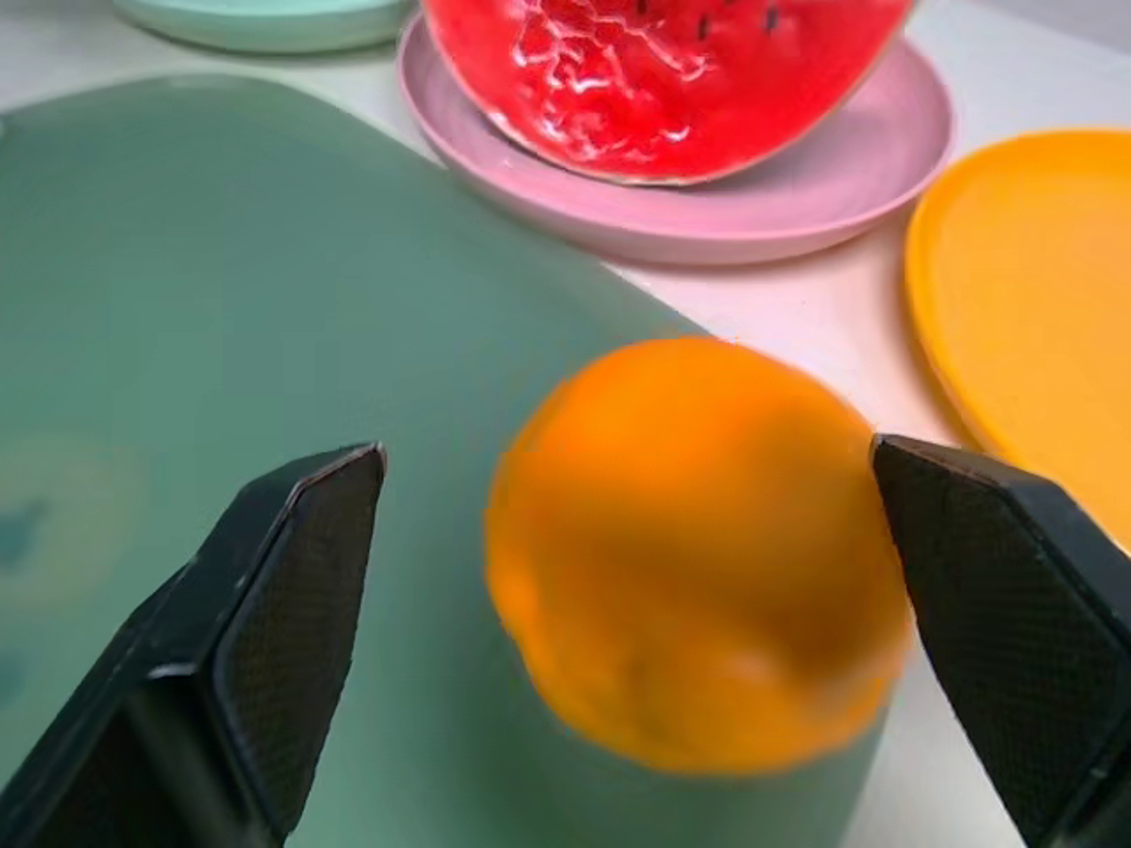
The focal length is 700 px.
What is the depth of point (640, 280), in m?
0.213
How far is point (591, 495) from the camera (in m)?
0.098
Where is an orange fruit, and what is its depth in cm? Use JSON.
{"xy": [697, 575], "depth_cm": 9.1}
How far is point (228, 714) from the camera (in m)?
0.058
